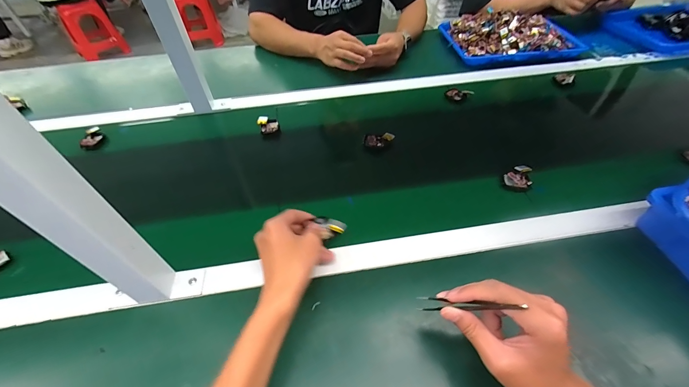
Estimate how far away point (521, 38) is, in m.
0.797
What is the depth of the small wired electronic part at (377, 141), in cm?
58.7
